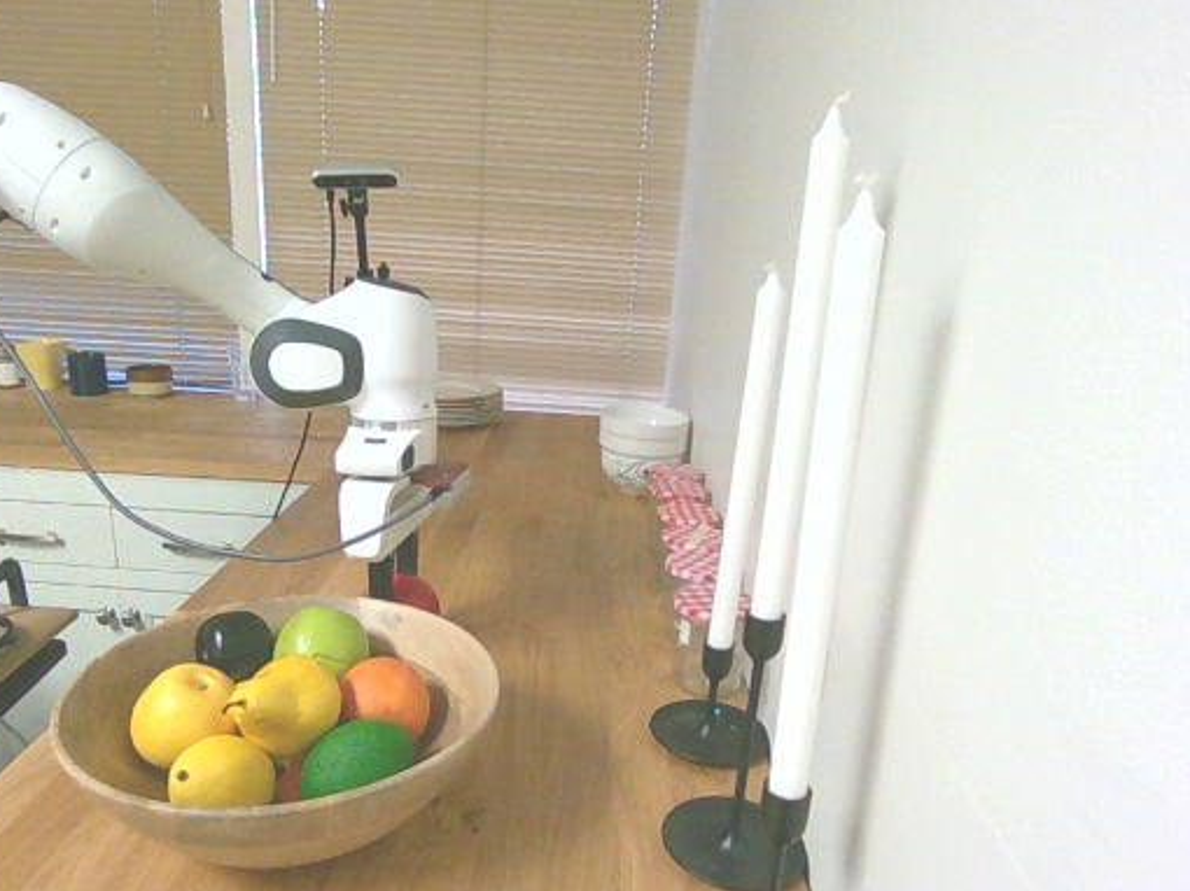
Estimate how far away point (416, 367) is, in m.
0.857
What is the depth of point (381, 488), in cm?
83.2
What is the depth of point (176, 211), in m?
0.859
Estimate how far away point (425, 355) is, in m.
0.861
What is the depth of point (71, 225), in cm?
80.0
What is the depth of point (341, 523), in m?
0.838
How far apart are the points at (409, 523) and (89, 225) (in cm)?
39.6
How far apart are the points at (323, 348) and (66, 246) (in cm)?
24.8
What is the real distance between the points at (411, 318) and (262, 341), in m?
0.139
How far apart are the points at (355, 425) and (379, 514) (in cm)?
10.4
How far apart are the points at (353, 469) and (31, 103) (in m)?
0.420
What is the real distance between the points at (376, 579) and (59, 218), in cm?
43.2
